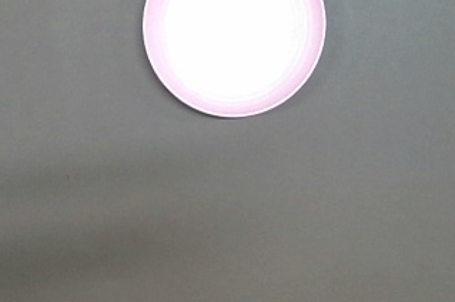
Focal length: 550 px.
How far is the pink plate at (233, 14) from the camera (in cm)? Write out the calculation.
Actual size ≈ 19.6 cm
Opposite edges: (143, 24), (324, 24)
Size in pixels = 324 − 143 = 181 px
Distance from the camera = focal length × actual size / size in pixels = 550 × 19.6 / 181 = 59.6 cm
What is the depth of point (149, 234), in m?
0.653
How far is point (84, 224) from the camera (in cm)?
65.3
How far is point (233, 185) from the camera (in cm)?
64.3
